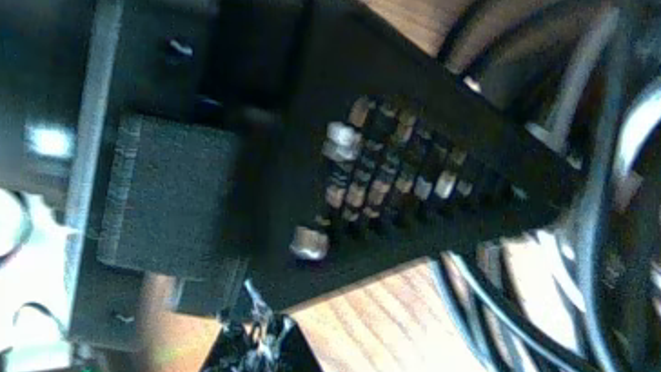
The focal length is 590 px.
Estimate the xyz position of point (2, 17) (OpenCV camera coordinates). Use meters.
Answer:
(-0.053, -0.028, 0.088)

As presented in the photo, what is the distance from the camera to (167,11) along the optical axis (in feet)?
0.261

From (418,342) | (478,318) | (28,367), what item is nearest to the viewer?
(478,318)

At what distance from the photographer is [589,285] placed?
0.130 meters

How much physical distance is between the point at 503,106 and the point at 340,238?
0.076 m

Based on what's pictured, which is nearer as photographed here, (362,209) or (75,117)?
(75,117)

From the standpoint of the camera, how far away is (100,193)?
0.084 meters

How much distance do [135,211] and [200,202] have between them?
1.0cm

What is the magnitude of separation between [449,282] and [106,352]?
368 mm

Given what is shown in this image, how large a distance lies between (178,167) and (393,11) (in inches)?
5.61

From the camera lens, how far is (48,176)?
97mm

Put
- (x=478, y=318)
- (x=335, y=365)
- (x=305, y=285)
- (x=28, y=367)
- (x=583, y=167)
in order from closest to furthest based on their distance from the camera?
(x=305, y=285) < (x=583, y=167) < (x=478, y=318) < (x=335, y=365) < (x=28, y=367)

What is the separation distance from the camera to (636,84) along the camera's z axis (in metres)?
0.126

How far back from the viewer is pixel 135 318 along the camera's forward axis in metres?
0.095

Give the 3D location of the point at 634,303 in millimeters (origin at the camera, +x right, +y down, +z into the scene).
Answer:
(62, 24, 132)

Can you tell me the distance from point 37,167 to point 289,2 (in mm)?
51

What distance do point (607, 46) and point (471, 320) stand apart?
0.078 metres

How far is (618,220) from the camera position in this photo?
13.6 centimetres

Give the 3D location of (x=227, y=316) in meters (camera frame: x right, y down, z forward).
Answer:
(-0.019, 0.024, 0.106)

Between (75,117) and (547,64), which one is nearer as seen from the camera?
(75,117)

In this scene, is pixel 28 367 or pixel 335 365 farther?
pixel 28 367

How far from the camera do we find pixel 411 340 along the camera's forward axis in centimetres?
20.5

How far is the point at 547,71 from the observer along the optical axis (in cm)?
15.8
